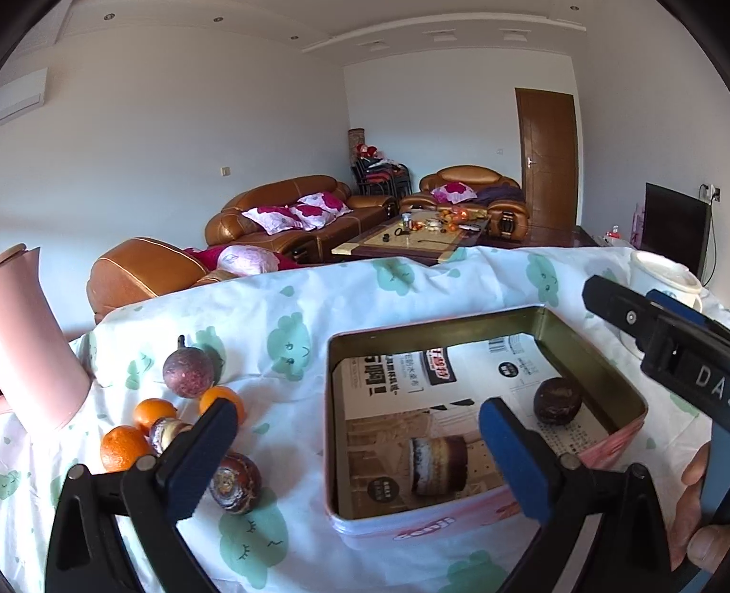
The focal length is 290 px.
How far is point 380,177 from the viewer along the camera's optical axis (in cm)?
380.7

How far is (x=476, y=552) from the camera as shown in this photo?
0.328 ft

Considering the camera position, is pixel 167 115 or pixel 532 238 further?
pixel 532 238

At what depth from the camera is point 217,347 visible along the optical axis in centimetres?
26.7

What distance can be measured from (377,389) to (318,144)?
13.295 feet

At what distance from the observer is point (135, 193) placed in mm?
1662

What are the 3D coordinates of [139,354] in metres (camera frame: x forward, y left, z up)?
(0.262, 0.265, -0.063)

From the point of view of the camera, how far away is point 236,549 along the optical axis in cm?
10.5

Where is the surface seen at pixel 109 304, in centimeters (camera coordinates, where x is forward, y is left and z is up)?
(109.8, 135.0, -0.9)

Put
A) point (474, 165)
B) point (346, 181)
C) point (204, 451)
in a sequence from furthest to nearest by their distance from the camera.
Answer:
point (346, 181), point (474, 165), point (204, 451)

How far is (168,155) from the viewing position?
1.85 meters

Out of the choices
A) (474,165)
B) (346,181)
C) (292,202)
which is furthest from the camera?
(346,181)

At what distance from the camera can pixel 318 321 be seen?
27.5 centimetres

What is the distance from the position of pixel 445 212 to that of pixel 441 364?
207.9cm

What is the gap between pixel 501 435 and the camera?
0.08m

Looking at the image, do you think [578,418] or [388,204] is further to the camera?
[388,204]

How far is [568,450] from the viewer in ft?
0.46

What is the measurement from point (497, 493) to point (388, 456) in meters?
0.09

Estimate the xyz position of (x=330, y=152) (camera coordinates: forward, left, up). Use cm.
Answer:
(382.4, 47.8, 208.8)

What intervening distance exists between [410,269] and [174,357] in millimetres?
248

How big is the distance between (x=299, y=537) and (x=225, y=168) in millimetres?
2999

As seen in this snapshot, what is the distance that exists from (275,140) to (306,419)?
136.53 inches

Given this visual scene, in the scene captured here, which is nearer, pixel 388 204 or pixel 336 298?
pixel 336 298
